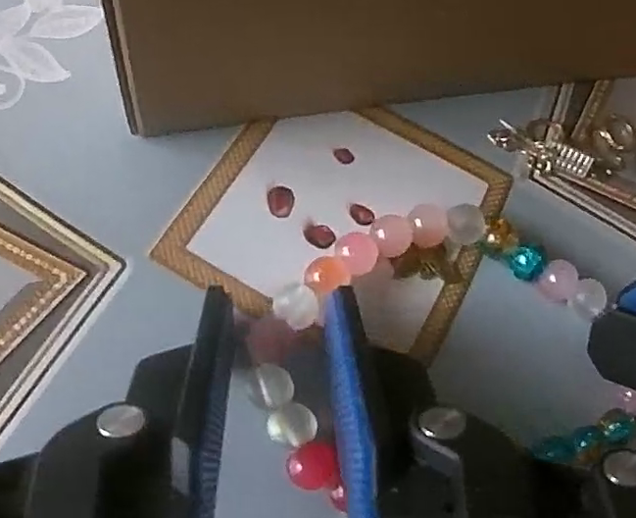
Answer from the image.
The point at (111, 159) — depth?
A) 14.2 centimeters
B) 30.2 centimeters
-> A
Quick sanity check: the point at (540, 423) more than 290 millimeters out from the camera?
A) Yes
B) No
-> B
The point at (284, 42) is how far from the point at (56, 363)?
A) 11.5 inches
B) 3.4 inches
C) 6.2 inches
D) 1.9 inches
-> B
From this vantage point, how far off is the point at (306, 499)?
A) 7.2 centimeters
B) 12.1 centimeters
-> B
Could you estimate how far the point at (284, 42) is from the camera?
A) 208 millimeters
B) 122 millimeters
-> B
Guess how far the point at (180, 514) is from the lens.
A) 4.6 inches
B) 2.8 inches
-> B
